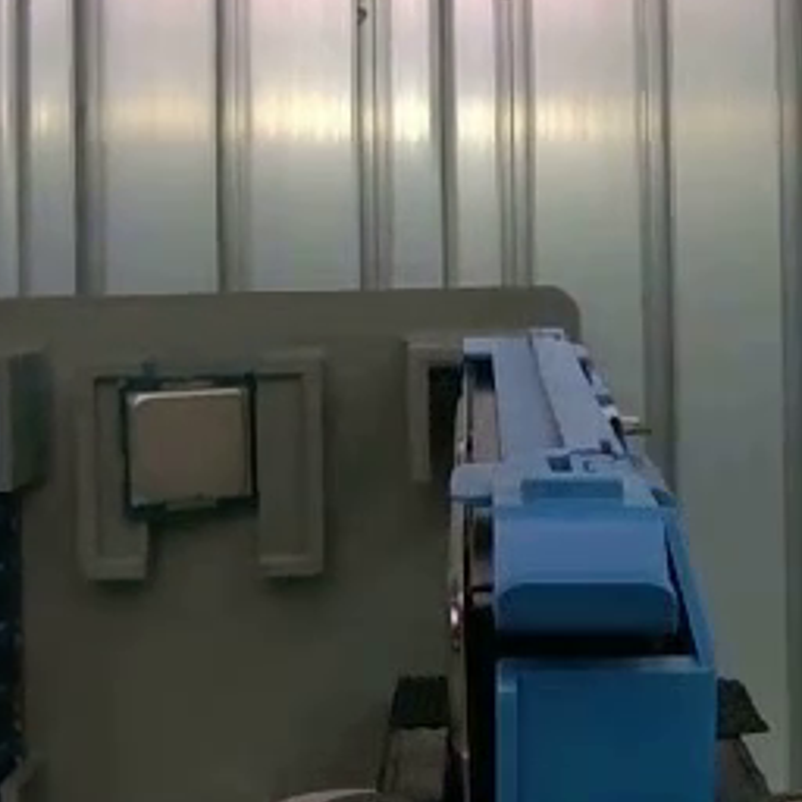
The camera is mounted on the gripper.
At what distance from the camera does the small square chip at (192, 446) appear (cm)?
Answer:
33.2 cm
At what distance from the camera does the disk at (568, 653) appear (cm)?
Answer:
11.7 cm
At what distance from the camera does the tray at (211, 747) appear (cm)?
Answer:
34.0 cm
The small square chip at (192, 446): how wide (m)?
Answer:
0.033 m
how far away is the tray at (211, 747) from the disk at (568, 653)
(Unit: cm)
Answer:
25.7 cm
